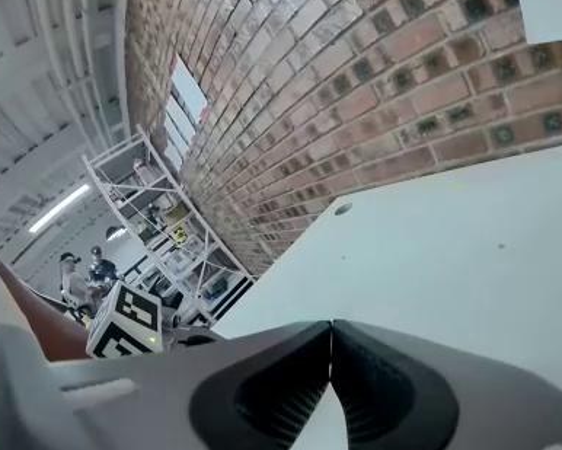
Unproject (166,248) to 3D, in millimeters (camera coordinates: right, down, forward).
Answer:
(-1411, 289, 2679)

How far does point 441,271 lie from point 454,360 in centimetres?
21.4

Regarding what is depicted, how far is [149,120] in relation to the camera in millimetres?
1729

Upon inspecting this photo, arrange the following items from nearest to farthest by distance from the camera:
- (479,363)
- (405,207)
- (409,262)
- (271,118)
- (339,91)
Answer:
(479,363), (409,262), (405,207), (339,91), (271,118)

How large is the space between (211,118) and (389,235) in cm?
96.2

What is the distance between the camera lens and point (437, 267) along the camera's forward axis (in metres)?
0.231

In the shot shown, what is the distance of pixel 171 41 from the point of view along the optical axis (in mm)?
839

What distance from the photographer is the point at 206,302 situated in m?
2.270

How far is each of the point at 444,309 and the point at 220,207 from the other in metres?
1.641

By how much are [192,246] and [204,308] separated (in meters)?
0.653

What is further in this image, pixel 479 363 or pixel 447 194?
pixel 447 194

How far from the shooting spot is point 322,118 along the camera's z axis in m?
0.565

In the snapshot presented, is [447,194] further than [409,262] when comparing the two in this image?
Yes

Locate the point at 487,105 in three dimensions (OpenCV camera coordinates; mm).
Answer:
(368, -223, 259)

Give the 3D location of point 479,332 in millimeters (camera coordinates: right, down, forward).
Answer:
(172, 103, 137)

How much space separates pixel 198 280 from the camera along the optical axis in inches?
93.04

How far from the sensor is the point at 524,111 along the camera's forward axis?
0.686 feet

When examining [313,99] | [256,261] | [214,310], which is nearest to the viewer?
[313,99]

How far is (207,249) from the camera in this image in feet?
7.501

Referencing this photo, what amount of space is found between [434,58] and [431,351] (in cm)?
47.6

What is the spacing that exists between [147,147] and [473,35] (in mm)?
2495

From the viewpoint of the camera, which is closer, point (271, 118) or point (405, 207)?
point (405, 207)

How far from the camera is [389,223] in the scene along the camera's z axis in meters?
0.389
